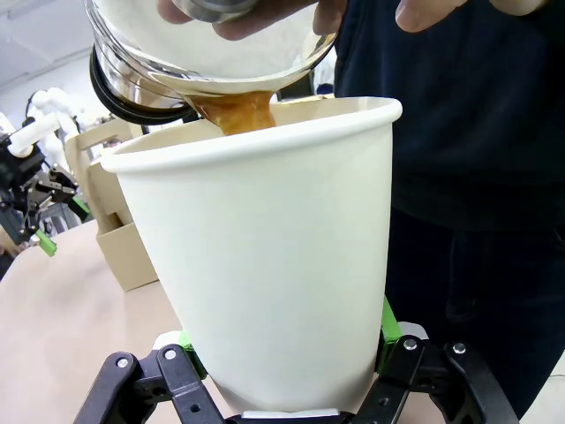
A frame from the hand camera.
which farther the surface at [66, 111] vs the surface at [76, 174]: The surface at [66, 111]
proximity winner the surface at [37, 94] vs the surface at [90, 169]: The surface at [90, 169]
range the surface at [76, 174] to the surface at [37, 94]: 177.4 cm
